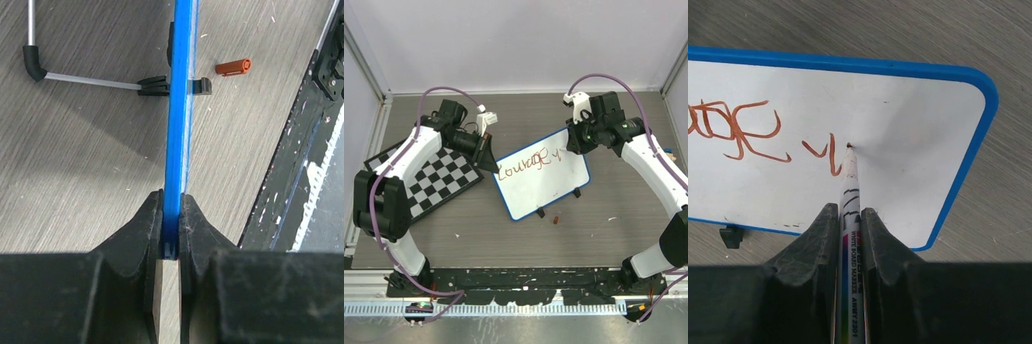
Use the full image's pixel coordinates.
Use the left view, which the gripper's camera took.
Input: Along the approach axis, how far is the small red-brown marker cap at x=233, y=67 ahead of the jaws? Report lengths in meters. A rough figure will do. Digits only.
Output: 0.22
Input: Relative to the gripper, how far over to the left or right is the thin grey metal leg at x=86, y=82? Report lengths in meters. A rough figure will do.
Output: 0.07 to the left
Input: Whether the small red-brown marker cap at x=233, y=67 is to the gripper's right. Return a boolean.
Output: True
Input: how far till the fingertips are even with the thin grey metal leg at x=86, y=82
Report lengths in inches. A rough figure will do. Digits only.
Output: 6
